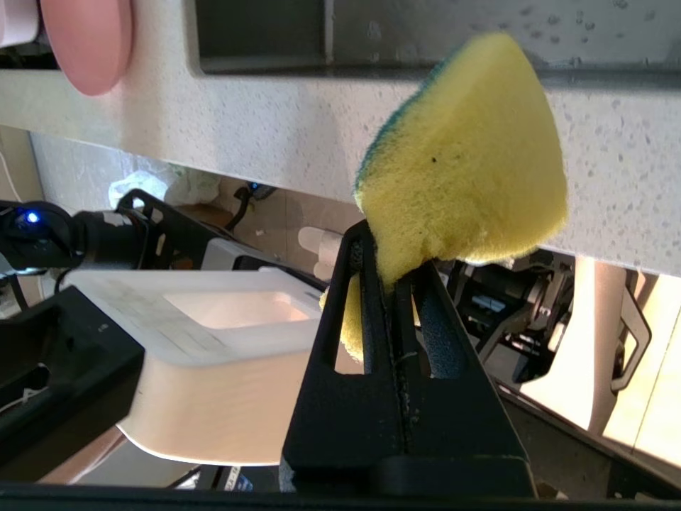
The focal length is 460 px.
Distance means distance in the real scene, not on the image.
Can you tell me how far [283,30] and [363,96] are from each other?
0.281 meters

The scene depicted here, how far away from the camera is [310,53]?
622 millimetres

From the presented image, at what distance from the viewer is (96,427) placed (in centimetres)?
24.7

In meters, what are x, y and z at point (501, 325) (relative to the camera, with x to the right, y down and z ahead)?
(0.368, 0.160, 1.041)

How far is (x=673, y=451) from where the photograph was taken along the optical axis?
1.142m

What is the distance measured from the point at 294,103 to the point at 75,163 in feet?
9.938

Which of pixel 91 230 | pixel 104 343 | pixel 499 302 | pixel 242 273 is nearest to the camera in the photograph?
pixel 104 343

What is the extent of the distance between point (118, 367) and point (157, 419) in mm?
39

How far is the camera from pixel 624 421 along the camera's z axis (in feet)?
3.903

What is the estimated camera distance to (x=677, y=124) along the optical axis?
0.246 meters

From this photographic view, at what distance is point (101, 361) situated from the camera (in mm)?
252

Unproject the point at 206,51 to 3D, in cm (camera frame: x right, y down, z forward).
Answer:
(-15.0, -22.8, 50.9)

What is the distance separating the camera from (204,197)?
1.978 metres

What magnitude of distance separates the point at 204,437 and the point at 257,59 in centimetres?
45.2

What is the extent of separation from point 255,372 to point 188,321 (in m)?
0.060

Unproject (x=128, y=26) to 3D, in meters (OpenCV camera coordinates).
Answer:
(-0.249, -0.268, 0.532)

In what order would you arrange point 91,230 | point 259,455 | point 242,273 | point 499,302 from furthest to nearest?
point 499,302 → point 91,230 → point 242,273 → point 259,455

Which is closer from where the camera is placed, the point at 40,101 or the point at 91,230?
the point at 91,230

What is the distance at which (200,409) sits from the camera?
10.72 inches

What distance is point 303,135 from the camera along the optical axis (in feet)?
1.376

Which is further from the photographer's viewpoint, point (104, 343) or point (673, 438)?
point (673, 438)

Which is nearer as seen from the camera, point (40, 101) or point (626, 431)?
point (40, 101)

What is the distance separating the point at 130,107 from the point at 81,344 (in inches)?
16.95
